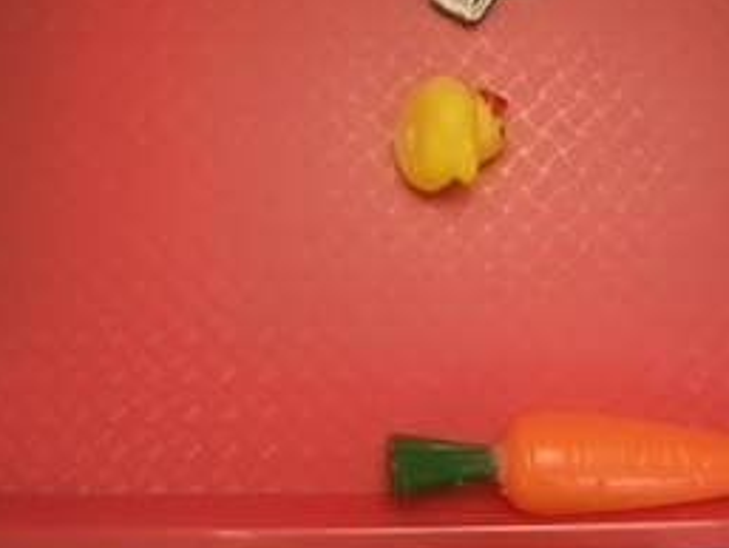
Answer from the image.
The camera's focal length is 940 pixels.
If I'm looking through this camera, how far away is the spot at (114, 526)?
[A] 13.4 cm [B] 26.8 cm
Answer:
[B]
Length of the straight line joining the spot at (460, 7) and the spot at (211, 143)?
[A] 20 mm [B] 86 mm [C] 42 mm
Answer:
[B]
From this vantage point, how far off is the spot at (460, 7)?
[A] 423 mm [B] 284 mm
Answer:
[B]
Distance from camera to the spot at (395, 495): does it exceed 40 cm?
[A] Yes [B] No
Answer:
[B]
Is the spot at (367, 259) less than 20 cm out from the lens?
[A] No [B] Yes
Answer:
[A]
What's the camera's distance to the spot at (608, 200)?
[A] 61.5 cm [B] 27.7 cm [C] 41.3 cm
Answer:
[B]
